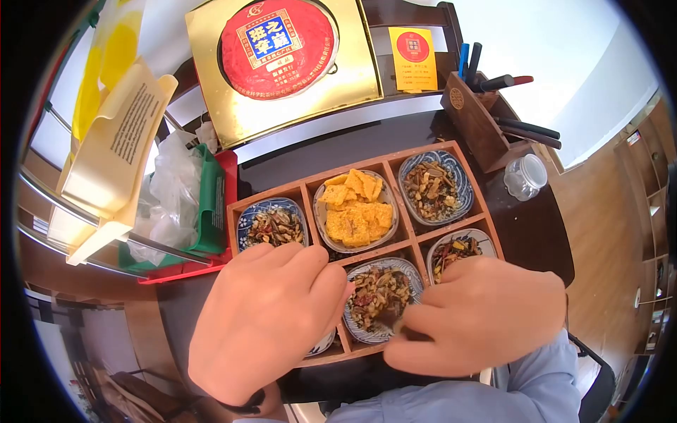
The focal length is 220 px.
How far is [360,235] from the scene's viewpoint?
0.229 metres

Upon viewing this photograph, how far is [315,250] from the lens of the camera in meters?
0.126

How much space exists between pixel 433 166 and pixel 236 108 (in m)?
0.315

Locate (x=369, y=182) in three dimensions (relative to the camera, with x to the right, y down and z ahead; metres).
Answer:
(0.022, -0.038, 0.249)

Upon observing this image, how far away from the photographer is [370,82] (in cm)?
29.8

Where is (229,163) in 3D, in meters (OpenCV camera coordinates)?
(-0.216, -0.092, 0.336)

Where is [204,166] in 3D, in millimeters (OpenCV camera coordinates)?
(-203, -68, 247)

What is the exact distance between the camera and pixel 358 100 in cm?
31.5

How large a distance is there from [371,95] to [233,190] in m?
0.271

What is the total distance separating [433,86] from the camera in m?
0.342

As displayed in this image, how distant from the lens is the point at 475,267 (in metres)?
0.100

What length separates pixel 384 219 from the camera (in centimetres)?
24.2

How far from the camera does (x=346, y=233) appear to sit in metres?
0.228

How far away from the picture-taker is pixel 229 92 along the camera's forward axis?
0.266 meters
